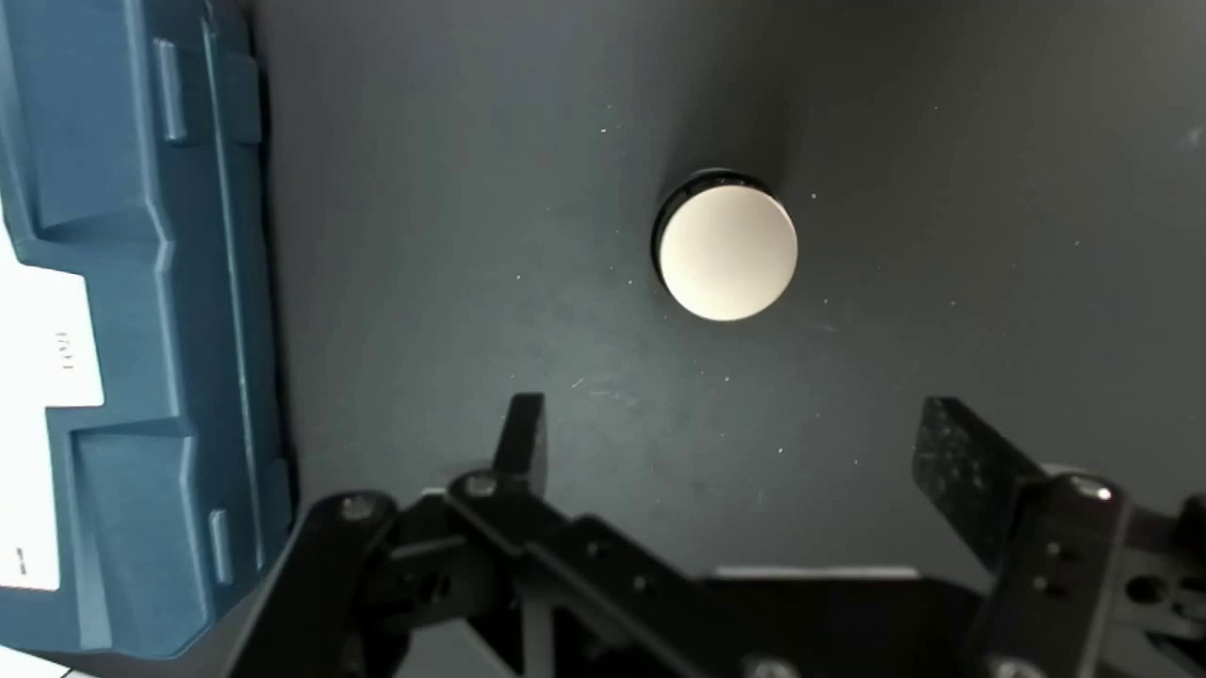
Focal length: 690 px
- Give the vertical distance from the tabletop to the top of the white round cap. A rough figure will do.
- approximately 12 centimeters
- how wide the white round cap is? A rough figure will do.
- approximately 5 centimeters
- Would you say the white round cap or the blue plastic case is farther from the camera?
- the blue plastic case
